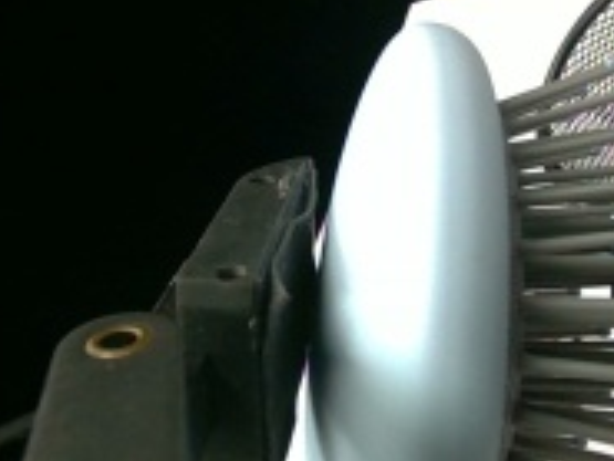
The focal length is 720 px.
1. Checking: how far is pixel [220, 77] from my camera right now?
Approximately 1.26 metres
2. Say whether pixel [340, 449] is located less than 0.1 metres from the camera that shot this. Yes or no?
Yes
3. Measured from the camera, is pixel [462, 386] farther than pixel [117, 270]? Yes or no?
No
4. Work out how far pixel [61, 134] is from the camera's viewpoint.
Approximately 1.16 metres
